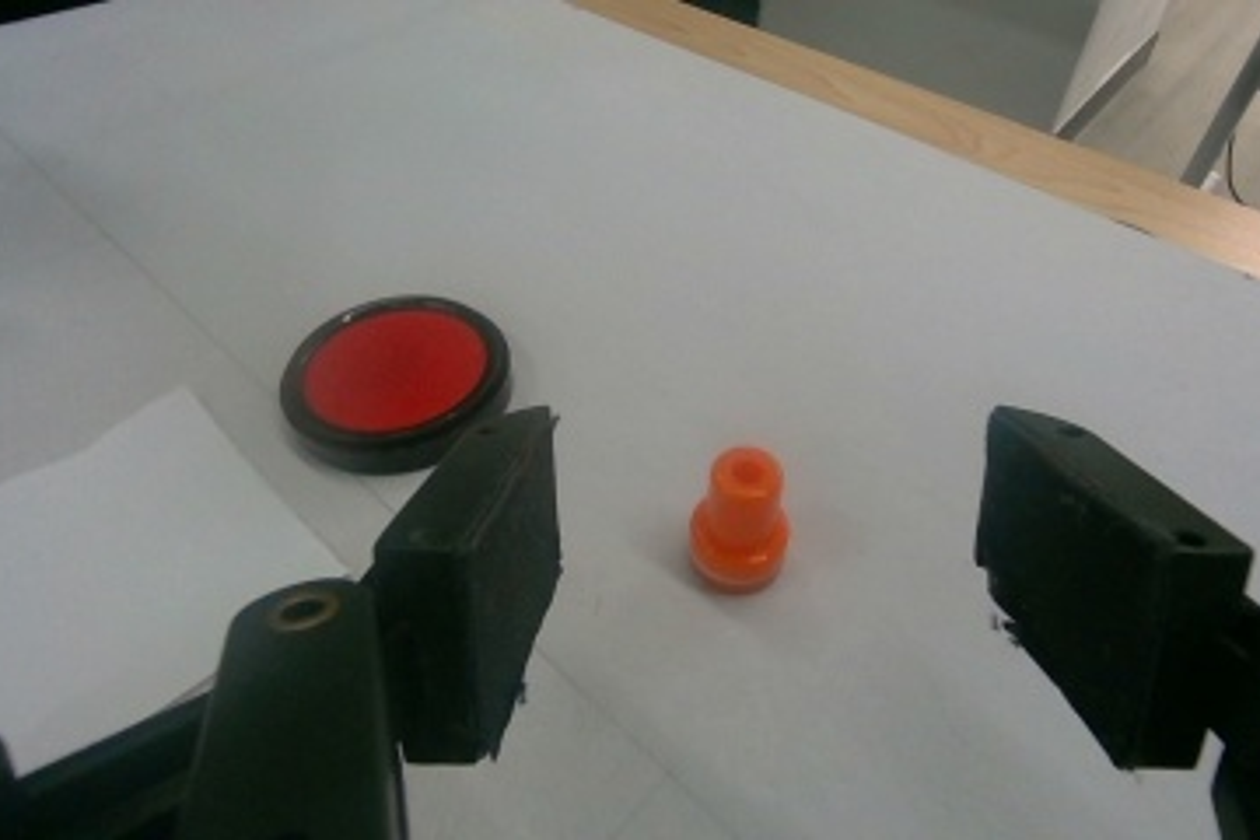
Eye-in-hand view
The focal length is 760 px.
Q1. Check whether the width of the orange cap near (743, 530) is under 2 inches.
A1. Yes

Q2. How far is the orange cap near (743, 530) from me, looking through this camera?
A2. 188 millimetres

